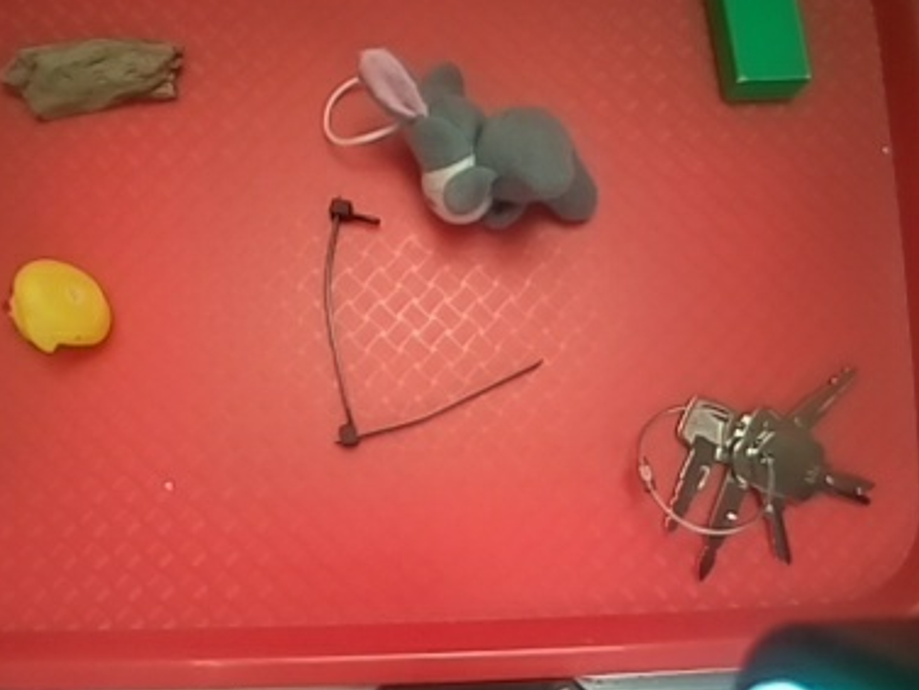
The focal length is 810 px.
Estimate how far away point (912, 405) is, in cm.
30.6
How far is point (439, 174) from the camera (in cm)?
26.5
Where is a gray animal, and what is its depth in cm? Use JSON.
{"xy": [483, 152], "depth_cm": 25.9}
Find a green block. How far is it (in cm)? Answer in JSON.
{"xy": [752, 15], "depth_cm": 29.7}
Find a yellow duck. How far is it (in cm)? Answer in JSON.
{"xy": [57, 308], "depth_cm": 27.2}
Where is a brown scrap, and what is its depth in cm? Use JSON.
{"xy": [93, 76], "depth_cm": 28.7}
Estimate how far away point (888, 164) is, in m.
0.311
